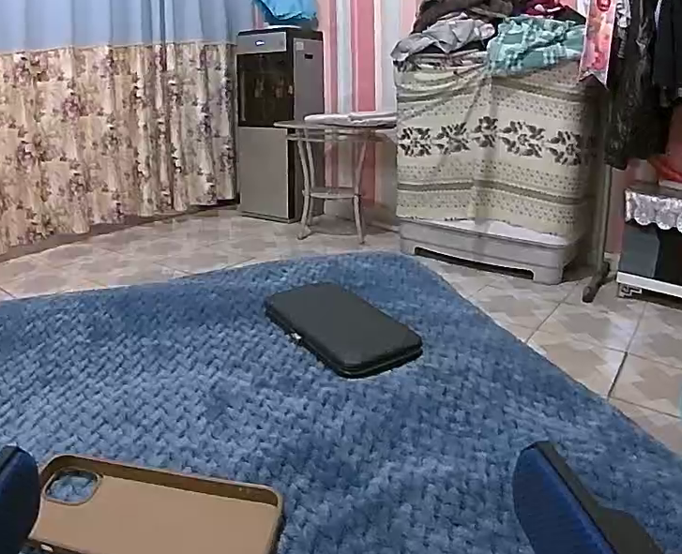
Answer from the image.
**Question:** Where in the image do you see a black wallet-like case, and how far from the camera (in centimeters)?
**Answer:** <343, 328>, 50.4 cm

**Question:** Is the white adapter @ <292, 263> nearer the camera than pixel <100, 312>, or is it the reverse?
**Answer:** can't see any white adapter

